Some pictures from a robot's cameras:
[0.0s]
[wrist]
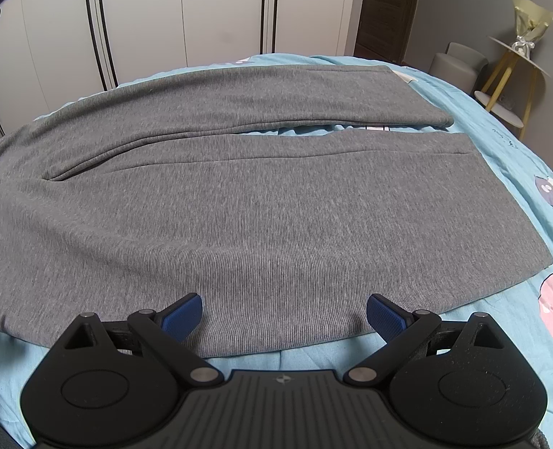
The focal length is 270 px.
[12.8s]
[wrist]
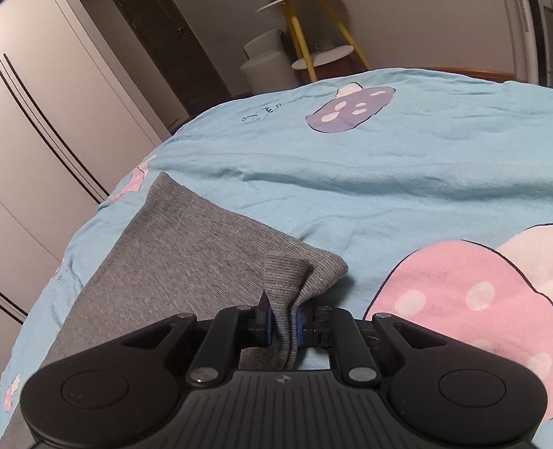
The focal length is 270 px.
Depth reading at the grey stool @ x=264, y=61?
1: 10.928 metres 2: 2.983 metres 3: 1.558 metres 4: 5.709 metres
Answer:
3
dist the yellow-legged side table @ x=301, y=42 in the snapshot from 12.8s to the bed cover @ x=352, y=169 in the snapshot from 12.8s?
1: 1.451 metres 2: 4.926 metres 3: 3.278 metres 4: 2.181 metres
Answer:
1
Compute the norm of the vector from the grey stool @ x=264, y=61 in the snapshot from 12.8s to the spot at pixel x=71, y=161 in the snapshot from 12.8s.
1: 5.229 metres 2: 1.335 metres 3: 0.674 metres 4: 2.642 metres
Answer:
2
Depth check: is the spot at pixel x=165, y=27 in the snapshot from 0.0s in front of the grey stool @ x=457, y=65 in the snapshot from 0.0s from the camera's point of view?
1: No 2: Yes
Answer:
2
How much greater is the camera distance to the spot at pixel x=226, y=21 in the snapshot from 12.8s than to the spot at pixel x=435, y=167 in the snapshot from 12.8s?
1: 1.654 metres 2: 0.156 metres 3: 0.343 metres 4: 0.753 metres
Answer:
1
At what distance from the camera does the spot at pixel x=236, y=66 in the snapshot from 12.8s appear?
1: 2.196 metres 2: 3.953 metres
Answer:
1
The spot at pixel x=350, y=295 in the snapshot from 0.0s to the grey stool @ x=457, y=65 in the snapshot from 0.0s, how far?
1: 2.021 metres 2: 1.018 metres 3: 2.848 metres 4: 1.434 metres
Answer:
1
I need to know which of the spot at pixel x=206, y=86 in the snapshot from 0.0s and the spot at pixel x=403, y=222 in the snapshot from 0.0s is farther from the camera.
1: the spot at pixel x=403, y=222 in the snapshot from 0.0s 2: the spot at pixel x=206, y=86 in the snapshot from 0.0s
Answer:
2
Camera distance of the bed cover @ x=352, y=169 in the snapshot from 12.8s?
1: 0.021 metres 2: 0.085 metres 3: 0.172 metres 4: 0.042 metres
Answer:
3
